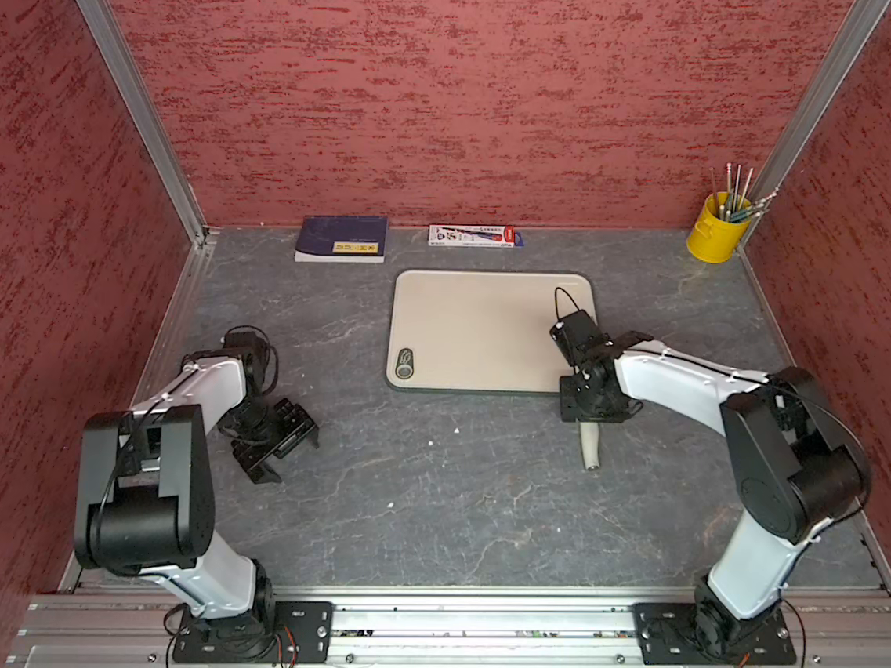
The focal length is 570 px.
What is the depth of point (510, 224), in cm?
126.1
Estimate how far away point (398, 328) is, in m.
1.069
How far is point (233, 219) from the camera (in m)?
1.259
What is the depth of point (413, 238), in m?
1.220
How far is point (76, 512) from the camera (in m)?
0.457
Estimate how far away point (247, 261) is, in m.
1.182
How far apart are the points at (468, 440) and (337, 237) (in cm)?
52.0
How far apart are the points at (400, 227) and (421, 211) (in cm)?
6.7
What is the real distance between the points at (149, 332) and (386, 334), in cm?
46.6
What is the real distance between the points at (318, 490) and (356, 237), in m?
0.535
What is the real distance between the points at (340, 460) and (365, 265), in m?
0.419
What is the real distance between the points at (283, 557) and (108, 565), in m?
0.400
